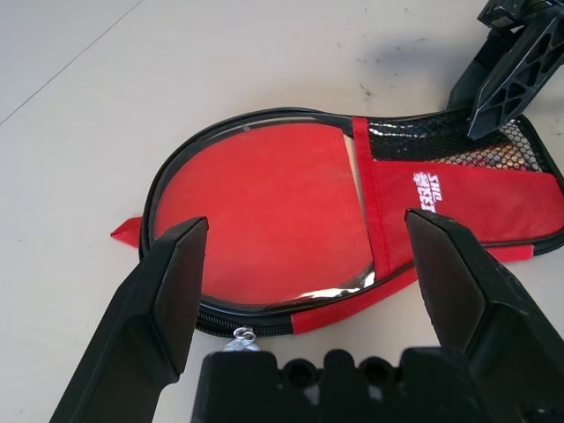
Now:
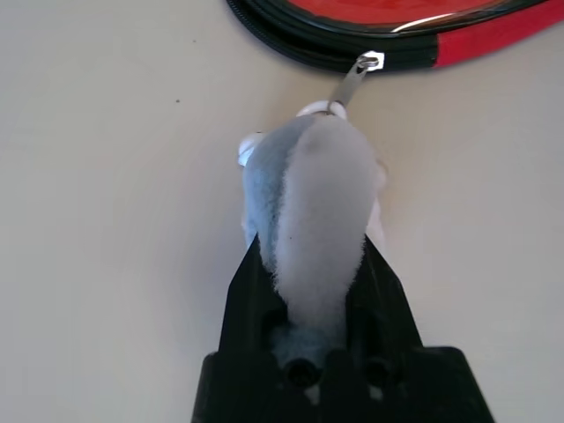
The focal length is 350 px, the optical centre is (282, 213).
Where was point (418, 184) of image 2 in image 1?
out of view
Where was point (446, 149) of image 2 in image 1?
hidden
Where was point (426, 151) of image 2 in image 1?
hidden
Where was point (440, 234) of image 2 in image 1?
out of view
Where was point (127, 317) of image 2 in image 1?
out of view
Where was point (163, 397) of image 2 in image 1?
out of view
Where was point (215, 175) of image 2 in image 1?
hidden
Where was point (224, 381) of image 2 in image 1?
on the gripper
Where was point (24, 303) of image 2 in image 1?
out of view
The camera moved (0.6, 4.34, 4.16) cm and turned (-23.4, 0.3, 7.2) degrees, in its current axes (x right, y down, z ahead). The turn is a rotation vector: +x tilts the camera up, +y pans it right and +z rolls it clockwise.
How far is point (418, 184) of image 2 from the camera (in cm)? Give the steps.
Same point in image 1: out of view, so can't triangulate
Estimated depth ≈ 17.2 cm
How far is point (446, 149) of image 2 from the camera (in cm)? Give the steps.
Same point in image 1: hidden, so can't triangulate
Estimated depth ≈ 17.2 cm
